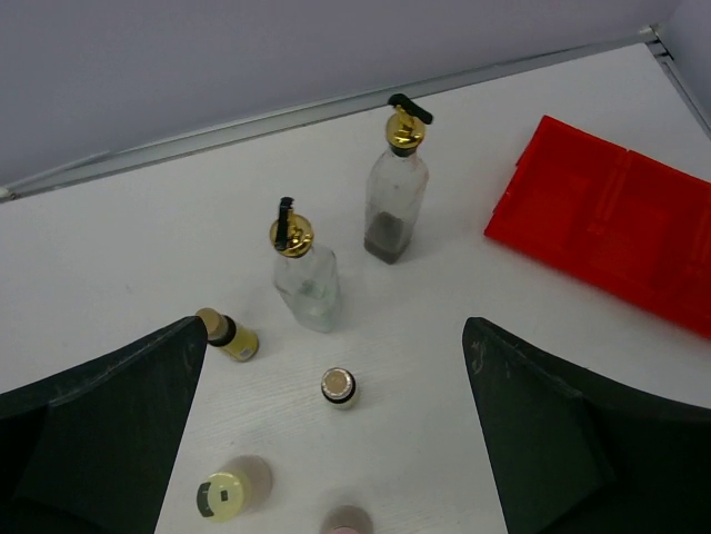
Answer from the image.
How far is point (588, 334) from me, looking through this camera? In m, please. Tell me briefly.
Point (588, 334) lies at roughly 0.572 m from the camera.
Which is farther from the spot the photo was taken from, point (70, 515) or point (298, 496)? Use a full sentence.
Of the two, point (70, 515) and point (298, 496), the farther is point (298, 496).
What depth does the camera see point (127, 251) at? In m, please. Tell me briefly.
The z-distance from the camera to point (127, 251) is 0.619 m.
Compare the depth of point (341, 139) and point (29, 508). Which is farther? Use a full sentence.
In terms of distance to the camera, between point (341, 139) and point (29, 508) the larger belongs to point (341, 139).
Let me know the depth of point (494, 453). In m, please. Tell me briefly.
Point (494, 453) lies at roughly 0.119 m from the camera.
